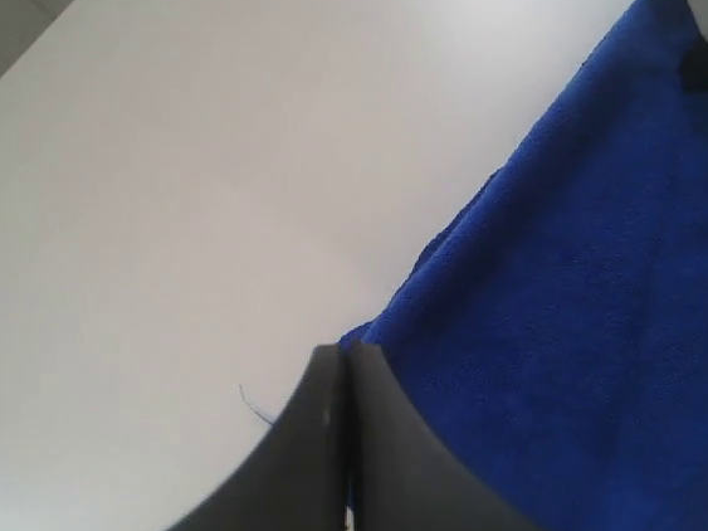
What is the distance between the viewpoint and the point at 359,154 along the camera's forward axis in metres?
0.352

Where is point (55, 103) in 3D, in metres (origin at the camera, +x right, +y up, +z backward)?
(-0.212, 0.115, -0.433)

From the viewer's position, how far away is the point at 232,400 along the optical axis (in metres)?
0.325

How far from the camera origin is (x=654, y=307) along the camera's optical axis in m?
0.270

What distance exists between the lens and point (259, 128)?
378mm

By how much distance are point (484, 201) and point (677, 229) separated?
0.083 metres

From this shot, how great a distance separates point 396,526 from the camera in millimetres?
65

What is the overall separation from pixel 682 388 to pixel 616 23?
0.592 ft

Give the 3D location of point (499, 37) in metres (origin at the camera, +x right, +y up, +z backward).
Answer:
(0.083, 0.130, -0.349)

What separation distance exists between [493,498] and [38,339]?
0.359m

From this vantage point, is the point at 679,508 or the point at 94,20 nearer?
the point at 679,508

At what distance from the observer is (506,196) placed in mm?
294

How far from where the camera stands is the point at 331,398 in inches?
3.73

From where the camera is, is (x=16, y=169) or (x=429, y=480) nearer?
(x=429, y=480)

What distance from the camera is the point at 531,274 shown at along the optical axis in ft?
0.947

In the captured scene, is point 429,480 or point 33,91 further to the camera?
point 33,91

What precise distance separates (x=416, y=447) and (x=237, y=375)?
25.8cm
